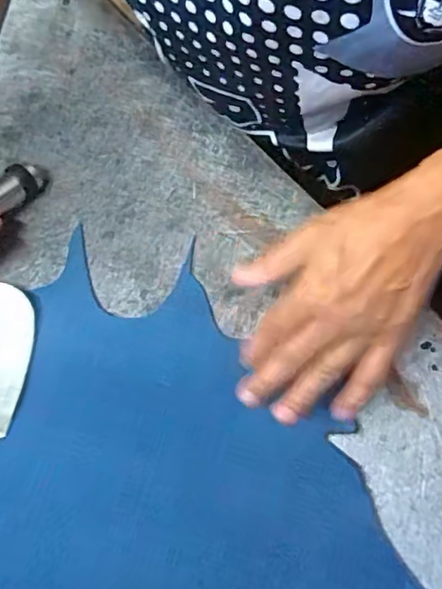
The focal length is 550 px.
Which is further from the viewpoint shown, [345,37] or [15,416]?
[15,416]

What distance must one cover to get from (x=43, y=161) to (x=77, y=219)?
63 millimetres

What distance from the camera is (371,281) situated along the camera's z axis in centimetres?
31.4

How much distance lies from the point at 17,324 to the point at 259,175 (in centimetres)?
20.8

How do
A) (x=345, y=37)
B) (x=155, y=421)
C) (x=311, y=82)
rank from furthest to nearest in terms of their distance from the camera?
(x=155, y=421), (x=311, y=82), (x=345, y=37)

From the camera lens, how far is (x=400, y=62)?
28.2cm

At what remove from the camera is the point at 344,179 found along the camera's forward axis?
511mm

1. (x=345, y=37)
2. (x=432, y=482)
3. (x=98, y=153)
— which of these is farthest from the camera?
(x=98, y=153)

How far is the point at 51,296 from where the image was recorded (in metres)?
0.413

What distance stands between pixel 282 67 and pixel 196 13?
0.199 feet

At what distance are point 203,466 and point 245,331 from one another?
3.60 inches

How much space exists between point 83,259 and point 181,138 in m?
0.125

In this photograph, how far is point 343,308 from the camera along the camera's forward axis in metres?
0.318

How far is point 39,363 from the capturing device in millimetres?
397

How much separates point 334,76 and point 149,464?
10.79 inches

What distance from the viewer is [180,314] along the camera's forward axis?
406 millimetres

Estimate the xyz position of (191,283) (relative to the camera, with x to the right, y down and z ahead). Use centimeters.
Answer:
(-2.1, -1.0, 41.2)

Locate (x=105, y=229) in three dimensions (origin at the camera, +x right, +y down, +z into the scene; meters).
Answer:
(-0.089, -0.052, 0.431)

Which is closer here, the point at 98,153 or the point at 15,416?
the point at 15,416

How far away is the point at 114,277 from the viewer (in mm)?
420

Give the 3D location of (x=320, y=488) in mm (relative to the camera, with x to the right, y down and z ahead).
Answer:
(64, 121, 363)

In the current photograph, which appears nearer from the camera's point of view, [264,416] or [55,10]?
[264,416]

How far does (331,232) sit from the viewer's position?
32.9 cm
